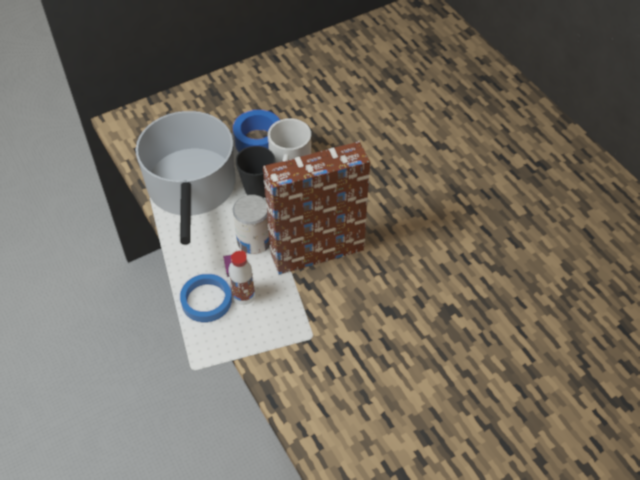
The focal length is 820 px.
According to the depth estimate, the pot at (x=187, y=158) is 1.84 metres from the camera.
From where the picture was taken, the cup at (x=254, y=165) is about 1.78 metres away.
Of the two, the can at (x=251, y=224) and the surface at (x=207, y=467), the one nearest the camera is the can at (x=251, y=224).
